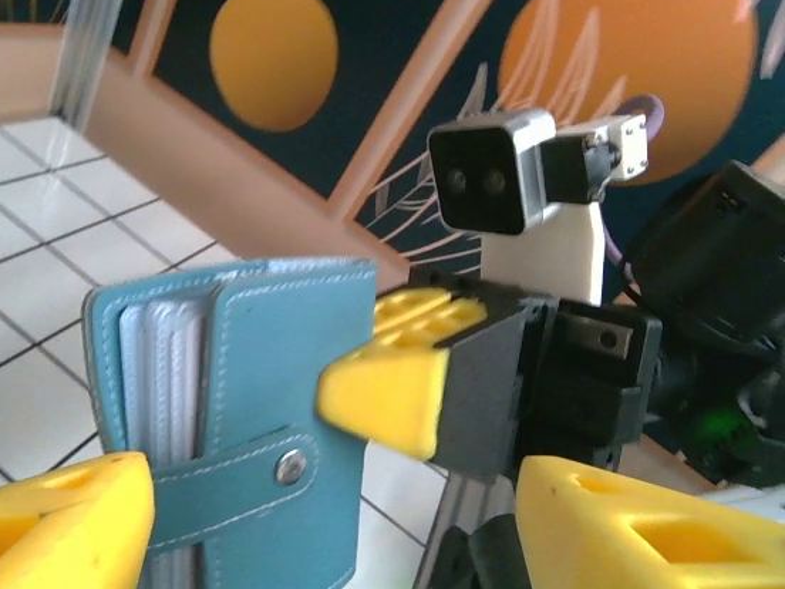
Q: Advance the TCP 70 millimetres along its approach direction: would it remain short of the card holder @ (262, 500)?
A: no
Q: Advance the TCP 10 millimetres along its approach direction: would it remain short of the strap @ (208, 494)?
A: yes
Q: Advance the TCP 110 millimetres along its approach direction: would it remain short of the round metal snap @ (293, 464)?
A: no
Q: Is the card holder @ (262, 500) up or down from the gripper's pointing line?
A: down
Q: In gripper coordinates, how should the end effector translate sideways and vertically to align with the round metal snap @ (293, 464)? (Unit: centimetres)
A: 1.1 centimetres to the left, 4.0 centimetres down
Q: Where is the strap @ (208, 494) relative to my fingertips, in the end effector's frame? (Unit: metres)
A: 0.031 metres to the left, 0.036 metres down, 0.030 metres forward
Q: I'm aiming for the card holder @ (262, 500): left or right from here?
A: left
